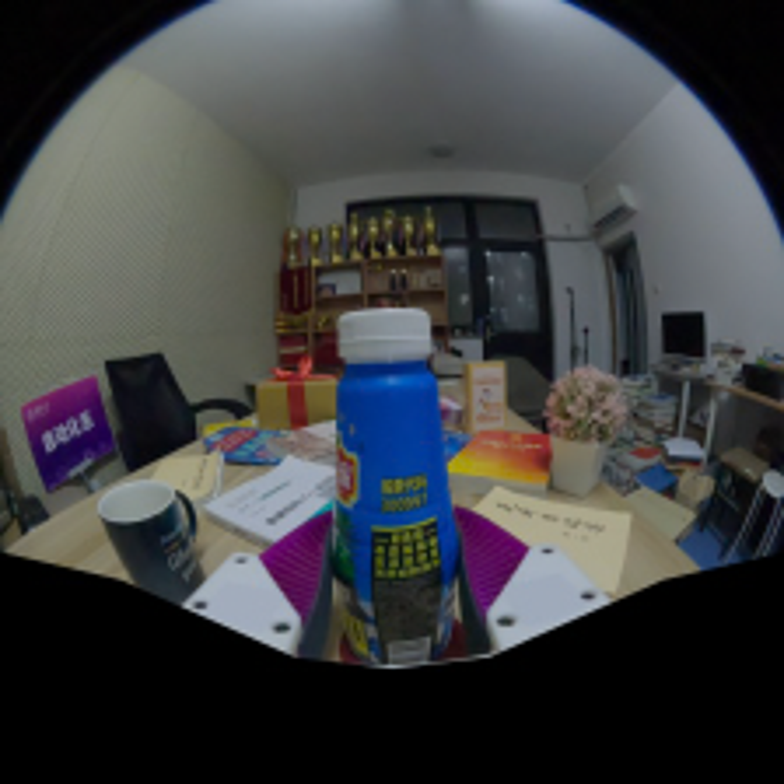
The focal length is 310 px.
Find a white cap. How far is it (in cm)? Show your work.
Pixel: (386, 337)
Endpoints: (385, 309), (385, 362)
Apparent size = 362 - 309 = 53 px
True size ≈ 1.7 cm
Depth = focal length * true size / apparent size = 310 * 1.7 / 53 = 9.9 cm
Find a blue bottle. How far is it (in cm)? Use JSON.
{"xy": [393, 491], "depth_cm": 9.4}
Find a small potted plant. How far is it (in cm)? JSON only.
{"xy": [582, 421], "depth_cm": 31.1}
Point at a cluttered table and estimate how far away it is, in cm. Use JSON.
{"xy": [603, 533], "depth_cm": 22.6}
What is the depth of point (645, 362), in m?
2.350
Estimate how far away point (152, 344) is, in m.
1.504
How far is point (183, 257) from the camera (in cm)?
166.1
